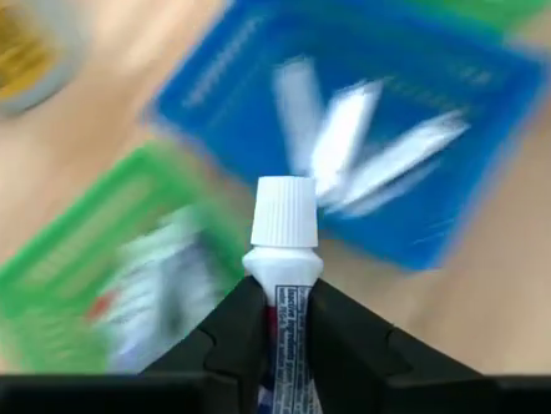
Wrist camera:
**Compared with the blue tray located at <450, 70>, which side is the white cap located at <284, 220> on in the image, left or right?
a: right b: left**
b

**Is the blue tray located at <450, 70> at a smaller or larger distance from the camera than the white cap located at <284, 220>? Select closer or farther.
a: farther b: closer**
a

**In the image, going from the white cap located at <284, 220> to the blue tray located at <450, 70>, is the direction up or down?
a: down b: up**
b

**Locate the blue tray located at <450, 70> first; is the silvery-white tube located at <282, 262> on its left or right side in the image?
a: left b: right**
a

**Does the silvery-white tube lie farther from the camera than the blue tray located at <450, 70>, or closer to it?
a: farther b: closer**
b

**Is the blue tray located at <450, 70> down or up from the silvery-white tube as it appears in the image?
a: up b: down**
a

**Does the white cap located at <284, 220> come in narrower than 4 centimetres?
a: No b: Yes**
b

